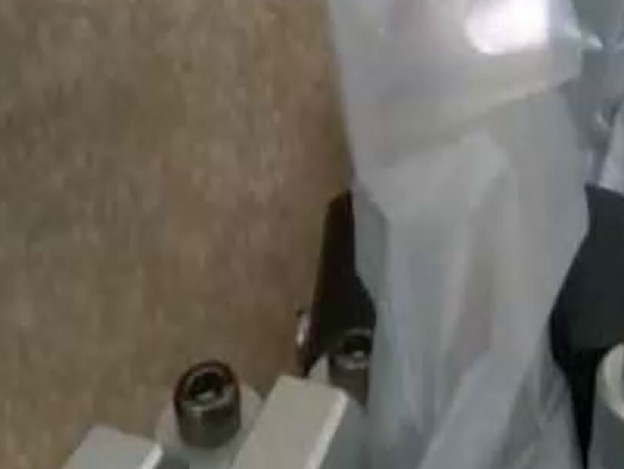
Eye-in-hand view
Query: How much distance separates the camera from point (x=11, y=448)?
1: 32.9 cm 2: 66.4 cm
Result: 1
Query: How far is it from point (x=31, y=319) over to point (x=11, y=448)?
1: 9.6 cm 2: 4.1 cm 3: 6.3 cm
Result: 2
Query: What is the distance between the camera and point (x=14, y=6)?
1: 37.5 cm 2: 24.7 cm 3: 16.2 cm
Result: 1
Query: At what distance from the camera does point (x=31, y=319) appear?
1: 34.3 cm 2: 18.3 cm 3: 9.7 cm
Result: 1
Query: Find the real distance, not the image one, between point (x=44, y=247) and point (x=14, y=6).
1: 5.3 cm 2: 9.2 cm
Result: 2
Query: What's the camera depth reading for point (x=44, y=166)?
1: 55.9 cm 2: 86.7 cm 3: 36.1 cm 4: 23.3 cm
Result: 3
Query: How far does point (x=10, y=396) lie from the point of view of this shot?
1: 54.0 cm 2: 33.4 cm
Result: 2
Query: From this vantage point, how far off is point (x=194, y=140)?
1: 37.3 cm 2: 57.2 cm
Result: 1
